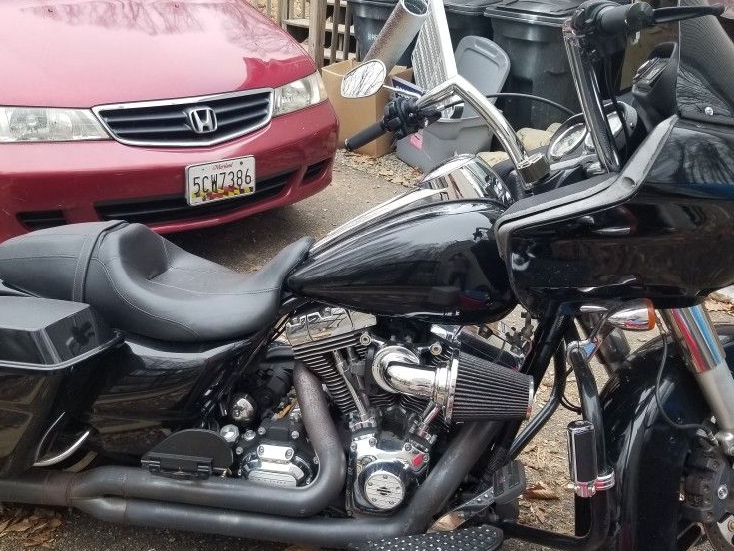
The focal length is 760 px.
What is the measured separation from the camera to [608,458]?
1.83 metres

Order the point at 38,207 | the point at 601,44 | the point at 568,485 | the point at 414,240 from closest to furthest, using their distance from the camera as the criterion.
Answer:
the point at 601,44
the point at 414,240
the point at 568,485
the point at 38,207

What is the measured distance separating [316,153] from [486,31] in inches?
119

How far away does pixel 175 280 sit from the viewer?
2097 mm

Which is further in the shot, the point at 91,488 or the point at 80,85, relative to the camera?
the point at 80,85

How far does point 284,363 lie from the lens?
2.14m

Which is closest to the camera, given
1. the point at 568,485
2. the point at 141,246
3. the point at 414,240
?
the point at 414,240

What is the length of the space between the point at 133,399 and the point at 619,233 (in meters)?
1.27

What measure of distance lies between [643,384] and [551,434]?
1150mm

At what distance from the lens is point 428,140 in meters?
5.66

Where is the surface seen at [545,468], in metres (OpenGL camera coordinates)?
(0.64, -0.70, -2.75)

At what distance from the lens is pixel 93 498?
2079 mm

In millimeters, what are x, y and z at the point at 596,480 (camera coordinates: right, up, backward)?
(532, -476, -1776)

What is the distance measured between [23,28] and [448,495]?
293 centimetres

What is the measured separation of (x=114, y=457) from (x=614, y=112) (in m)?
1.59

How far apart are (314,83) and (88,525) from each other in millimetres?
2584

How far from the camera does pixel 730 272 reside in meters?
1.58

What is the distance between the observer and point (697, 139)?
58.7 inches

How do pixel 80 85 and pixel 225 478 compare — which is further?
pixel 80 85

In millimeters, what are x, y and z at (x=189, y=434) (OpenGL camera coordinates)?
(-468, -421, -1984)

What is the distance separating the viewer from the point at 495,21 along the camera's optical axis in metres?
6.04

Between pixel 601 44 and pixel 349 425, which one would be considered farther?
pixel 349 425

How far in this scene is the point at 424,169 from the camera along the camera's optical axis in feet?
18.7
